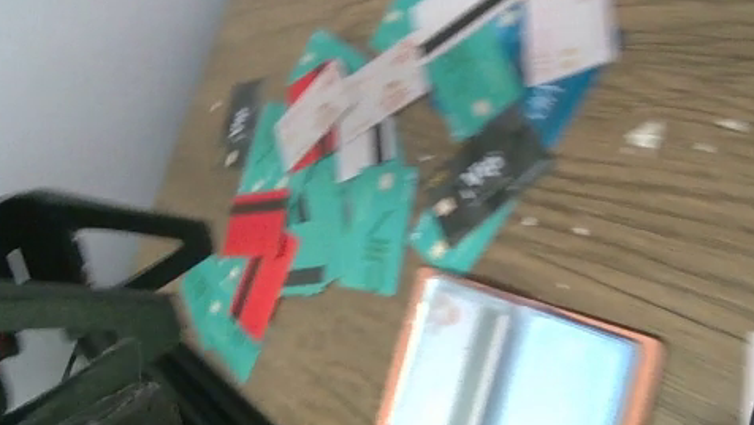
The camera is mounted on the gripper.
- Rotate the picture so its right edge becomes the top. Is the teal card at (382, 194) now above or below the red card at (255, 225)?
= above
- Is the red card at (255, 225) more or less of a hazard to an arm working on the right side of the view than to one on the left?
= less
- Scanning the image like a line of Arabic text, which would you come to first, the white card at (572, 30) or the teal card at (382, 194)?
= the white card
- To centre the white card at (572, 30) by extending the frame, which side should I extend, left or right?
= right
